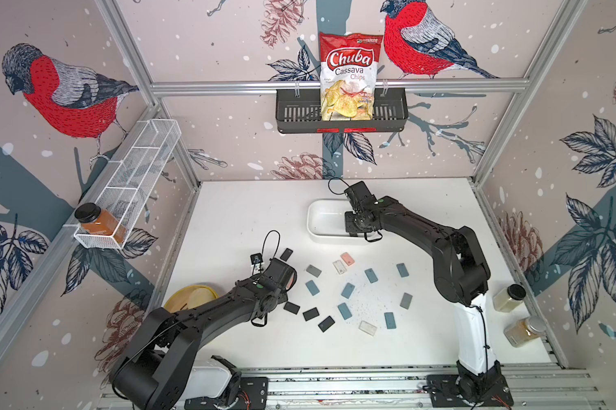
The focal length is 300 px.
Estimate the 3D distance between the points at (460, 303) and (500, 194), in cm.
74.2
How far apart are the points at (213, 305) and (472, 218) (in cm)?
95.8
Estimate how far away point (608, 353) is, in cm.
71.6
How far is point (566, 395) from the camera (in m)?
0.741
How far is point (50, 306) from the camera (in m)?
0.625
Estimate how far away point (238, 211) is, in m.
1.148
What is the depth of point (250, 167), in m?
1.235
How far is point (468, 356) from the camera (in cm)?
64.1
